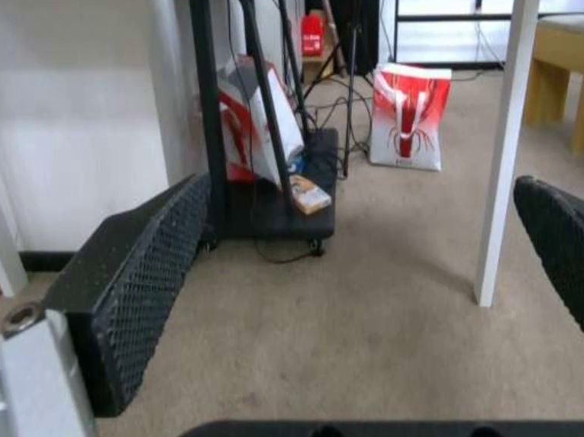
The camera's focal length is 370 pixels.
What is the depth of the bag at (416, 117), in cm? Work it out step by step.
Physical size ≈ 26.1 cm
Opposite edges: (373, 112), (440, 120)
Size in pixels = √((440 - 373)² + (120 - 112)²) = 67 px
Depth = focal length × physical size / size in pixels = 370 × 26.1 / 67 = 144.1 cm
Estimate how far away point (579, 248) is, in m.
0.091
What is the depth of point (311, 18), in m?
2.438
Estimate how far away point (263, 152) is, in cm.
110.7
